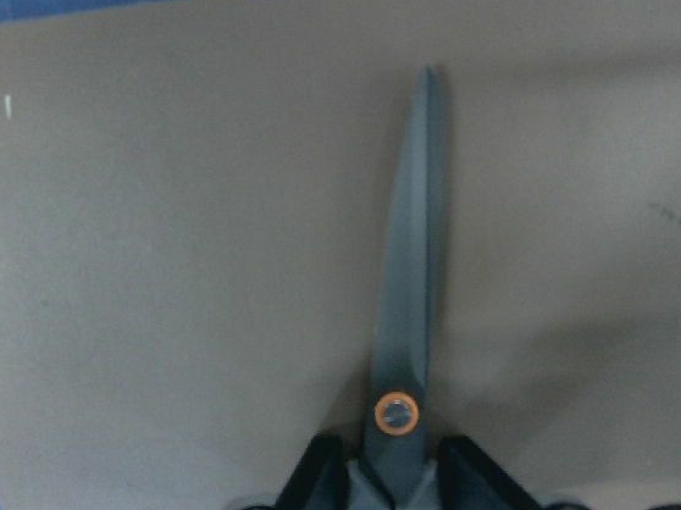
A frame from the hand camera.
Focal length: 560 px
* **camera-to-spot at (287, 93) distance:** 13.4 centimetres
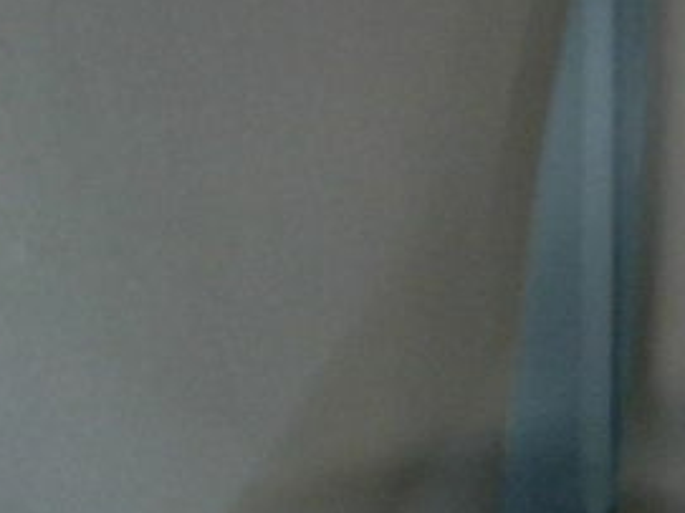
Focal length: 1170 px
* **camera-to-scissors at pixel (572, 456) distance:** 13.9 centimetres
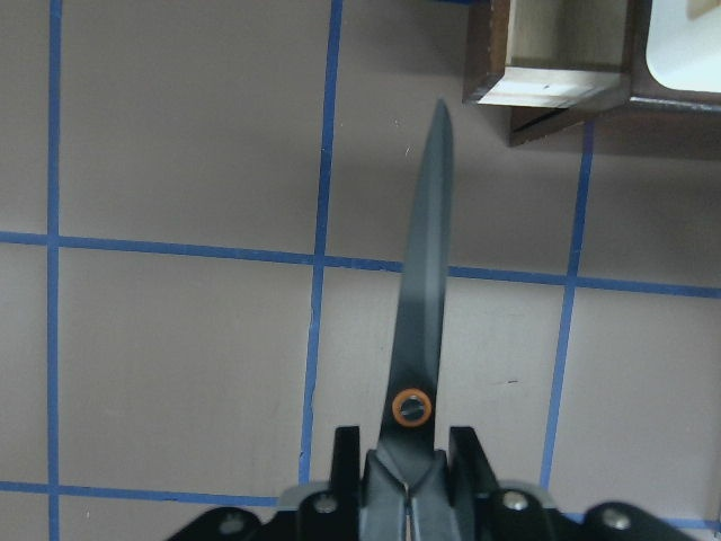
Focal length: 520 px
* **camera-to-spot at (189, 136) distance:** 46.3 centimetres
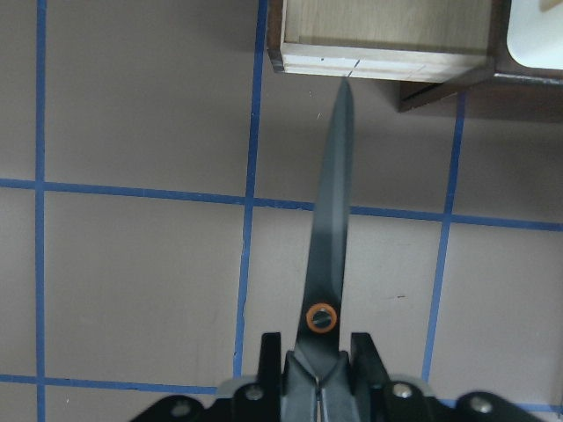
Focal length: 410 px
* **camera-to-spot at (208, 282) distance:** 49.1 centimetres
